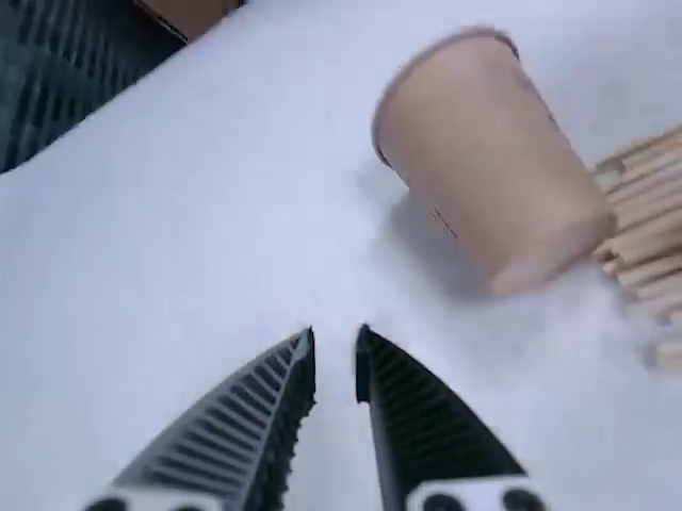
Please tell me the depth of the spot at pixel (443, 272) as seen from the camera. Tell me briefly.
The depth is 229 mm.
I'd like the distance from the camera to the spot at pixel (634, 257). Tell me briefly.
183 mm or so.
With the spot at pixel (434, 454) as zero, what's the depth of the spot at pixel (569, 45)? Tell me briefly.
150 mm farther.
